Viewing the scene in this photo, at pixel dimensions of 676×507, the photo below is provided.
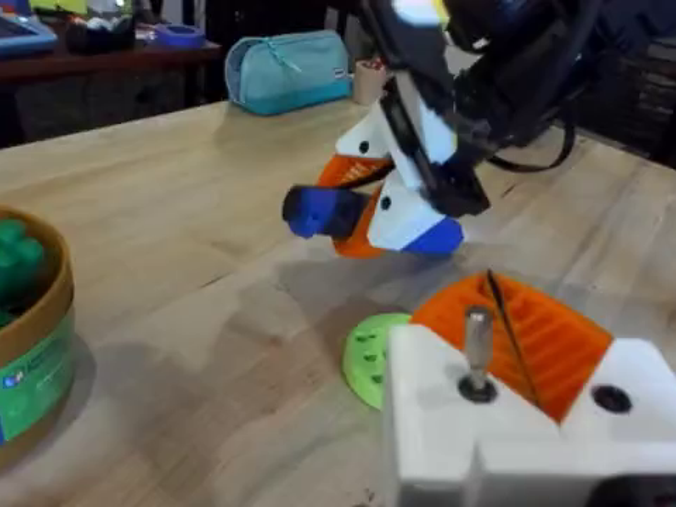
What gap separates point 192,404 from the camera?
1.088ft

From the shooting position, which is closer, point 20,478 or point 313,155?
point 20,478

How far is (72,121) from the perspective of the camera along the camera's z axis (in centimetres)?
216.8

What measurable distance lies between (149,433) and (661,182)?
76.0 cm

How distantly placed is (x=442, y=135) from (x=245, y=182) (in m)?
0.302

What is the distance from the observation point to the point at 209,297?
41.6 cm

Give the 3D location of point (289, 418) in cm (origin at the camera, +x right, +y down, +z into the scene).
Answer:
(-3.1, 10.7, 33.4)

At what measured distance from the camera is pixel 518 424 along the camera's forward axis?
10.2cm

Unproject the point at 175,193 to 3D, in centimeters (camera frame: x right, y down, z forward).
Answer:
(-16.7, -6.2, 54.0)

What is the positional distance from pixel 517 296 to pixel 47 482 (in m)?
0.271

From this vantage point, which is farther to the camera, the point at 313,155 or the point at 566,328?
the point at 313,155

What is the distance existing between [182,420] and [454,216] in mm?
226

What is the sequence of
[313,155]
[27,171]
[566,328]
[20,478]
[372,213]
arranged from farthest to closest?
[313,155] → [27,171] → [372,213] → [20,478] → [566,328]

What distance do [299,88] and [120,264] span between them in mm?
493

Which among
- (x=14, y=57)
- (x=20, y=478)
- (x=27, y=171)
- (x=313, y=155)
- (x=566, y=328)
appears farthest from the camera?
(x=14, y=57)

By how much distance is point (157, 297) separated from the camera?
1.335ft

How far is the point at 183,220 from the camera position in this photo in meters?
0.501

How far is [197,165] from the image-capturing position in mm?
597

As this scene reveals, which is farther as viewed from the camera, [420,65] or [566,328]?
[420,65]

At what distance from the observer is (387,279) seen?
1.531 feet

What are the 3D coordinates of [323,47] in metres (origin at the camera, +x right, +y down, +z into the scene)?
(-0.023, -0.336, 0.842)

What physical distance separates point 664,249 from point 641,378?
1.829 feet

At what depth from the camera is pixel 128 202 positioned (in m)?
0.511
